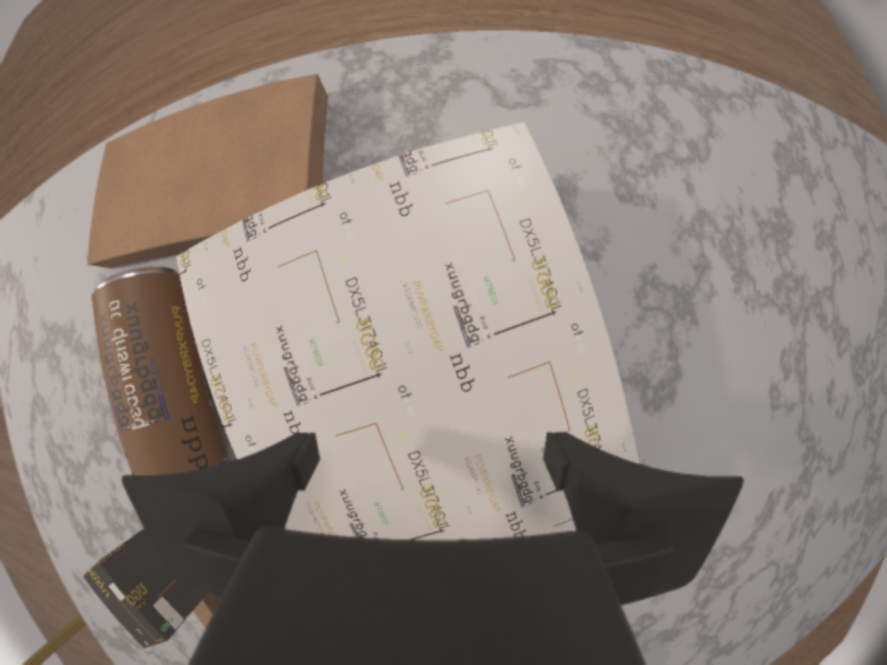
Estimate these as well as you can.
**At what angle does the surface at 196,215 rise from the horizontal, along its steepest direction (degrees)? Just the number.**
0

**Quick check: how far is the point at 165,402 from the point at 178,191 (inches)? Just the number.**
5.0

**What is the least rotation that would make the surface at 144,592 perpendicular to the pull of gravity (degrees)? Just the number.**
90

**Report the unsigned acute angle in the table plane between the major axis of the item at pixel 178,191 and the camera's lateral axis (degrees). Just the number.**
3

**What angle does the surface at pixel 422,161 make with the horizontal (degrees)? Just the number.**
0

